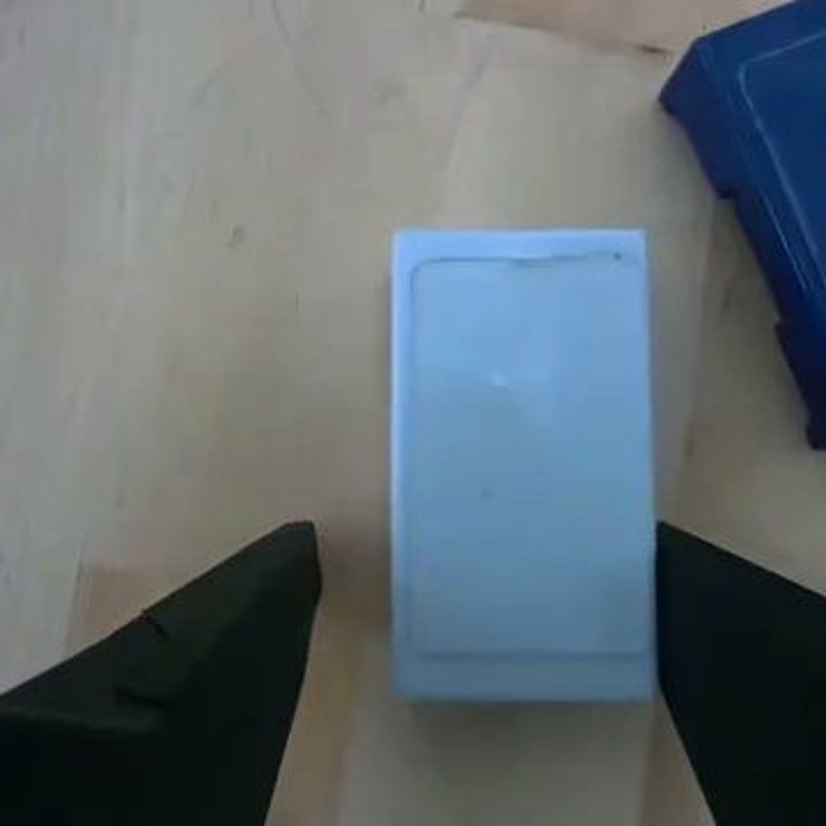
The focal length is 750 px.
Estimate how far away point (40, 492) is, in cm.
11.0
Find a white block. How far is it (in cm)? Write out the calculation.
Position in the image: (524, 425)
Edge pixels: (518, 233), (524, 699)
Span in the image = √((524 − 518)² + (699 − 233)²) = 466 px
Actual span ≈ 6.0 cm
Distance from the camera = focal length × actual span ÷ span in the image = 750 × 6.0 ÷ 466 = 9.7 cm
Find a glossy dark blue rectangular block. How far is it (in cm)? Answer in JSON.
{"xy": [820, 95], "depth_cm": 10.0}
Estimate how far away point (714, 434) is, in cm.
11.2
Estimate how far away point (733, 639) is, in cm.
8.0
